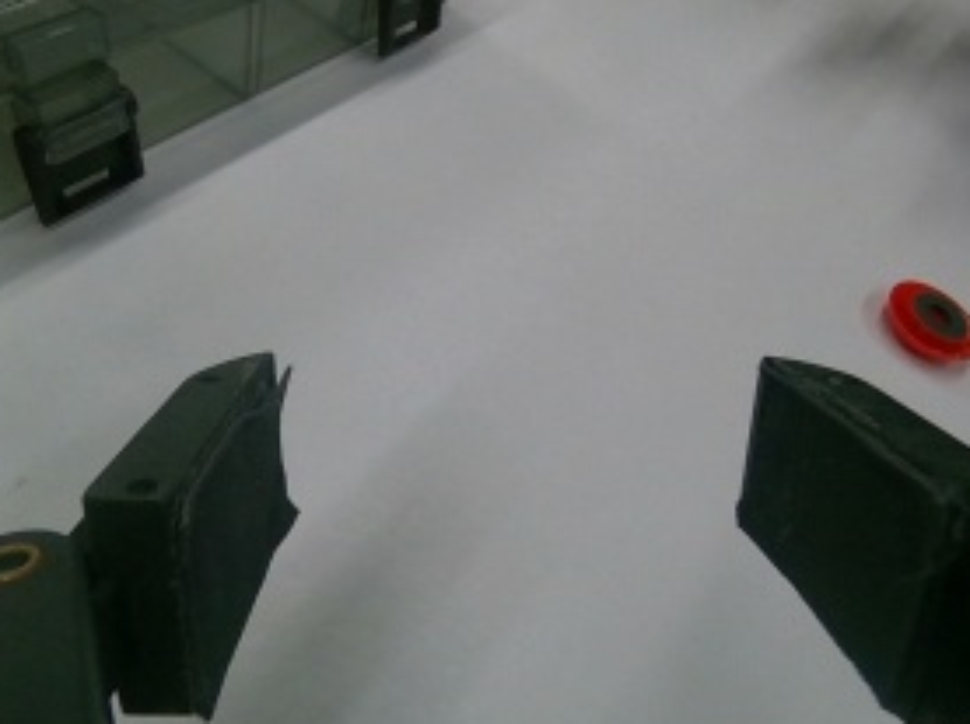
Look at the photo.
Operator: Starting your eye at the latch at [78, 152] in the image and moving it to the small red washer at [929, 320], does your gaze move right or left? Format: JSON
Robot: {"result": "right"}
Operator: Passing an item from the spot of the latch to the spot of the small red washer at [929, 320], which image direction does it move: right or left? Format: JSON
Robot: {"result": "right"}
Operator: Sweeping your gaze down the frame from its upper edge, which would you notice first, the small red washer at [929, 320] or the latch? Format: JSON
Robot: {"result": "the latch"}
